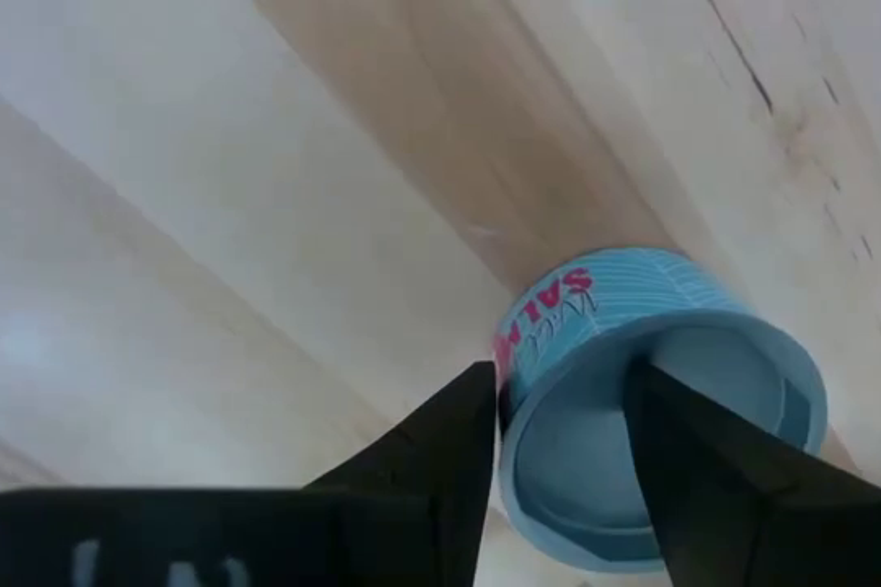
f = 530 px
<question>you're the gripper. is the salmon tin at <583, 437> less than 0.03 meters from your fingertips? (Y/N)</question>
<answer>Y</answer>
